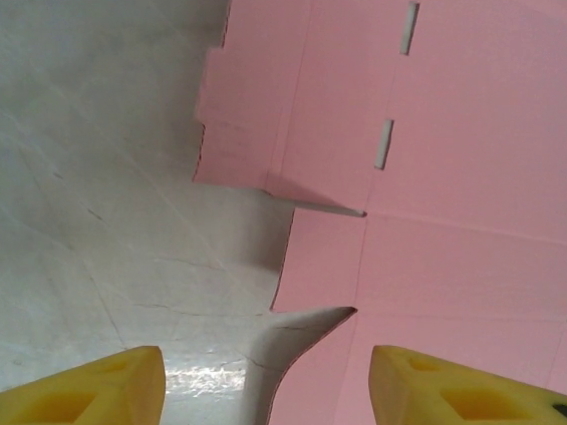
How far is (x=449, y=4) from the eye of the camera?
0.535 feet

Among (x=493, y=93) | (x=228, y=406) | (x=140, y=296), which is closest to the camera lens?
(x=140, y=296)

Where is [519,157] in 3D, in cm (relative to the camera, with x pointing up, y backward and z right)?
(2.6, -19.4, 11.3)

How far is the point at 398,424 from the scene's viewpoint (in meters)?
0.076

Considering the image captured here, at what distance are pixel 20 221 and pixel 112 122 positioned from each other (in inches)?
1.57

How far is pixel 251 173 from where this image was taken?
139 millimetres

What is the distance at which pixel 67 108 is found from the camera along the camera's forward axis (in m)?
0.113

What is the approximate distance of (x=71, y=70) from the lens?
0.112 metres

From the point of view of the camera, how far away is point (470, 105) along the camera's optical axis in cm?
17.6

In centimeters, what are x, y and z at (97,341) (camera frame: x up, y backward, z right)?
(-4.3, -12.6, -6.1)

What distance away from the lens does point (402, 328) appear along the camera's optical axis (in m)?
0.180

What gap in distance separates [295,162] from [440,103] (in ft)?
0.233

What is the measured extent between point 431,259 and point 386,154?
5.4cm

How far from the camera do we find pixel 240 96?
133mm

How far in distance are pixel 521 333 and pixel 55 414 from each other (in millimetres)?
226

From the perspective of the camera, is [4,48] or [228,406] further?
[228,406]

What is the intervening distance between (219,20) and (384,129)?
7.5cm

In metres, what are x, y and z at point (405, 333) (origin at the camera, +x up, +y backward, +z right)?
(-0.055, -0.181, 0.056)

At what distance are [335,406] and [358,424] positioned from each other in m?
0.018

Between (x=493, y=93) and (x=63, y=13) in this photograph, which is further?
(x=493, y=93)

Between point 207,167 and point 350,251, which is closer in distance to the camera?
point 207,167

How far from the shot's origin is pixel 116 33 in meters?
0.115

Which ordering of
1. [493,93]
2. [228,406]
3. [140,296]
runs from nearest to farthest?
[140,296]
[228,406]
[493,93]
